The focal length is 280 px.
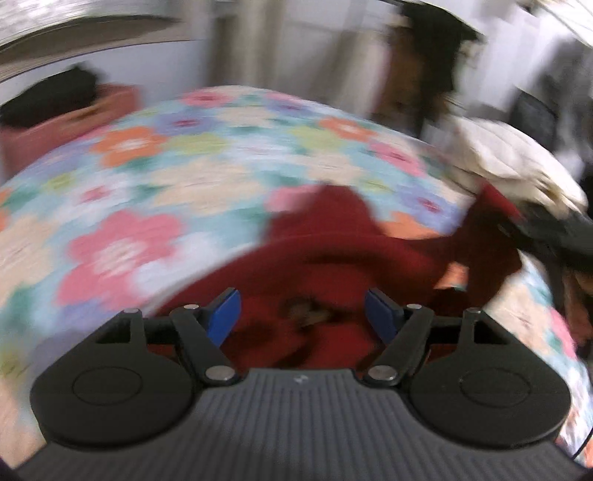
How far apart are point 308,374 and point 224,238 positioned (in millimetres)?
295

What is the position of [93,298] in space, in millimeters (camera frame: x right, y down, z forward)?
(-219, 69, 234)

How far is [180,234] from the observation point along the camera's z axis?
0.326m

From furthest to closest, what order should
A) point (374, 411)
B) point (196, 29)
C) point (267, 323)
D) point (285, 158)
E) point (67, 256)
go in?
point (196, 29)
point (285, 158)
point (67, 256)
point (267, 323)
point (374, 411)

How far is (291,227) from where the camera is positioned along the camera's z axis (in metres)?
0.359

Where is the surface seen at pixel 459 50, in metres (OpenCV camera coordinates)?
(0.661, -0.755, 0.824)

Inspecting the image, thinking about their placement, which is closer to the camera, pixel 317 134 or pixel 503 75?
pixel 317 134

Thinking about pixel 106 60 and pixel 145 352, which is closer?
pixel 145 352

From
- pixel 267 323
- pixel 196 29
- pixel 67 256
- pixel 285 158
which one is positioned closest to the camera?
pixel 267 323

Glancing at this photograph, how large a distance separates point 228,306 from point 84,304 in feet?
0.749

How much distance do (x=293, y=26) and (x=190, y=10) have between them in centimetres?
58.5

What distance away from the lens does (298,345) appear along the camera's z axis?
0.214m

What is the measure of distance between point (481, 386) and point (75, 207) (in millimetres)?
467

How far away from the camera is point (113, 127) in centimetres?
50.8

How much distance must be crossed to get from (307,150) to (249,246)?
320 mm

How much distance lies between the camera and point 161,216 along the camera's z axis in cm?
34.1

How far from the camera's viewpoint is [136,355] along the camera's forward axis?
0.061m

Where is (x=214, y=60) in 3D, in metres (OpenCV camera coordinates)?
(-0.444, -0.912, 1.217)

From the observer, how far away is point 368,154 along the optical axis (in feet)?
2.103

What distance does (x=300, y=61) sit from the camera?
135.0 cm

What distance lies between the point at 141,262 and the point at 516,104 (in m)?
1.489

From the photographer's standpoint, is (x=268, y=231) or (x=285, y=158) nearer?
(x=268, y=231)

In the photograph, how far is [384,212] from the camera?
455 millimetres
